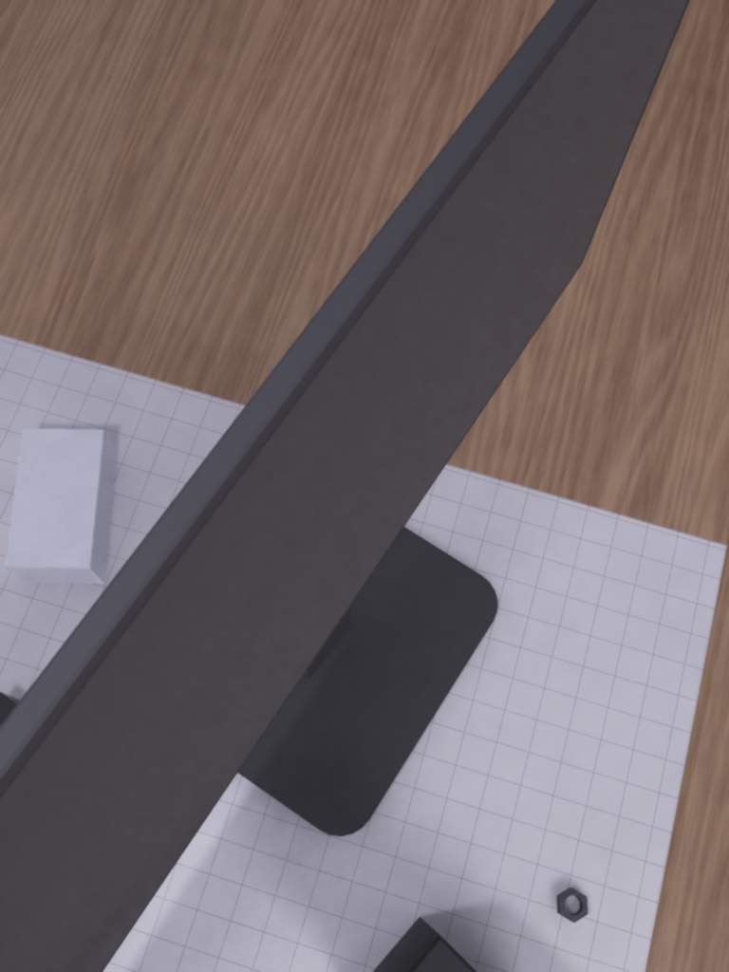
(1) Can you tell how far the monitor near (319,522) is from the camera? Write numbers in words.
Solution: Forty-one centimetres
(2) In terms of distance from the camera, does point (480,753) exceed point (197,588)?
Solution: Yes
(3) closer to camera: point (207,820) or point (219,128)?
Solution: Point (207,820)
